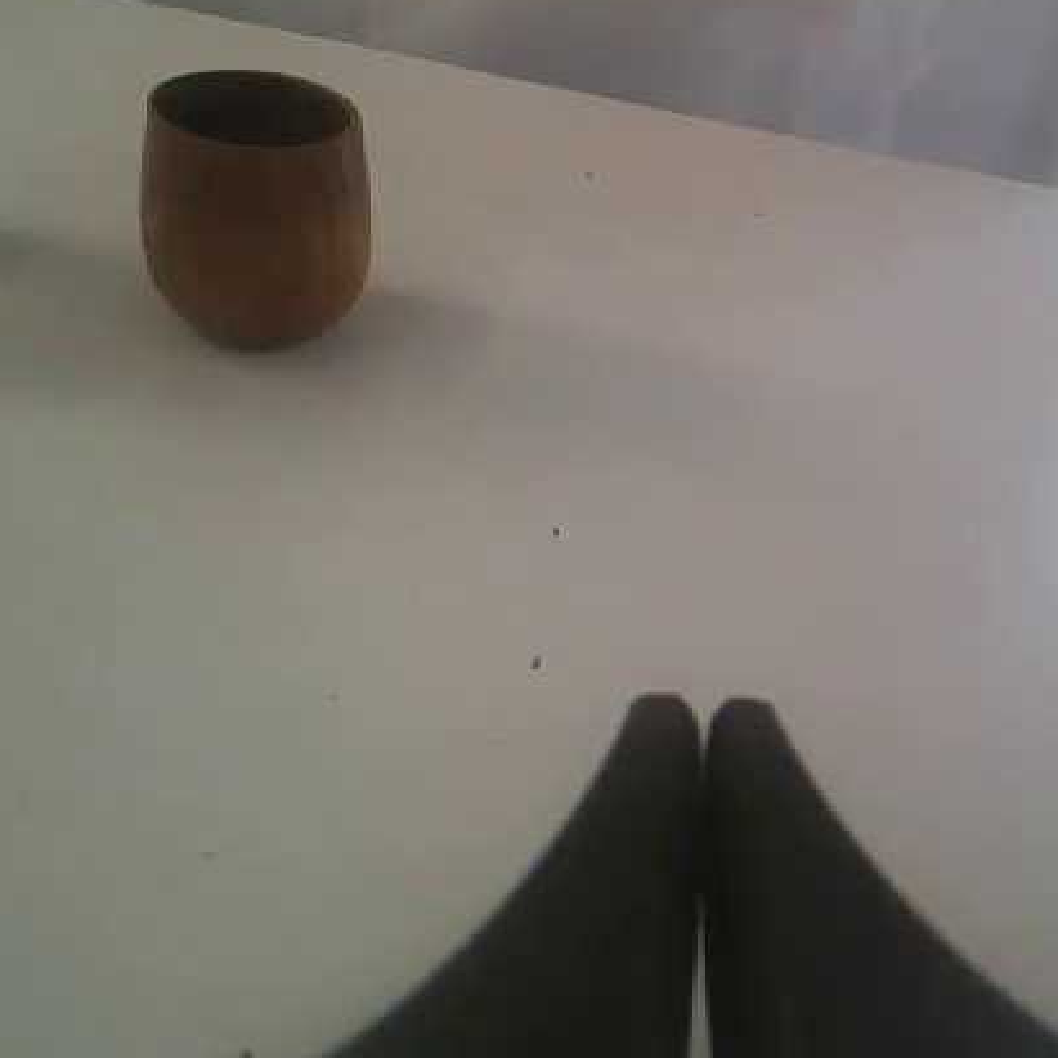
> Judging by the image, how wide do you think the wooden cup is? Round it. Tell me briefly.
About 7 cm.
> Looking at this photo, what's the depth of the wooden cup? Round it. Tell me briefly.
Its depth is about 41 cm.
